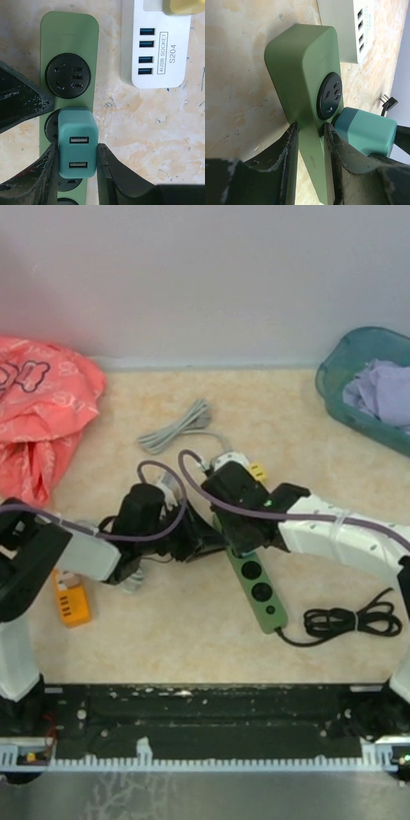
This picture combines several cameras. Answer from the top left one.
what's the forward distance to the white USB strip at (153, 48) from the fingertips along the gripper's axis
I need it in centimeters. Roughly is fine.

7cm.

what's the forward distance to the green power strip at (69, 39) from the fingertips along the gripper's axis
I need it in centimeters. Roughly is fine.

7cm.

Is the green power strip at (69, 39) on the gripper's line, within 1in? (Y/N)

N.

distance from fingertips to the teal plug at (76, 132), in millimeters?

19mm.

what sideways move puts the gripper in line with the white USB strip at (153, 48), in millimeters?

Right: 60mm.

